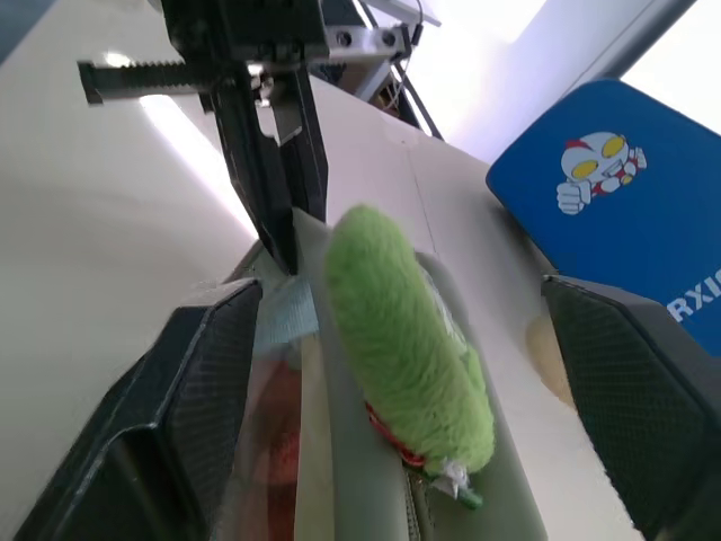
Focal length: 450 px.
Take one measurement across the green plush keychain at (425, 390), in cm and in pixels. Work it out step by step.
Real span ~ 6.7 cm
Edge pixels: (354, 209), (470, 506)
Apparent span = sqrt((470 - 354)**2 + (506 - 209)**2) = 319 px
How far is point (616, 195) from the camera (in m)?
0.46
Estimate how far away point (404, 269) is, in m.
0.08
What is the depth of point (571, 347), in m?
0.09
